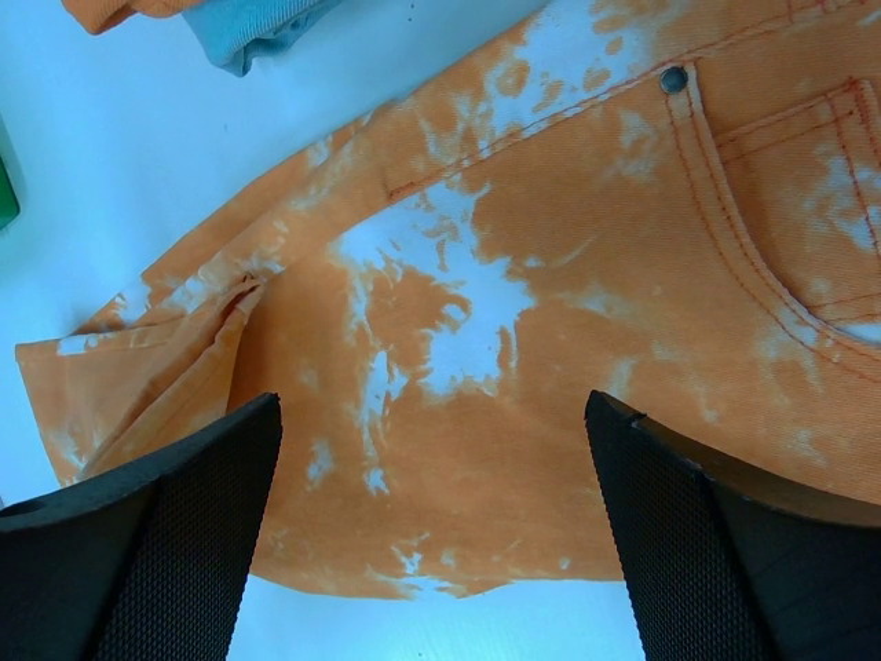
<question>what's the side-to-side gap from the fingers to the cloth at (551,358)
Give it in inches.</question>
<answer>right: 1.8 inches</answer>
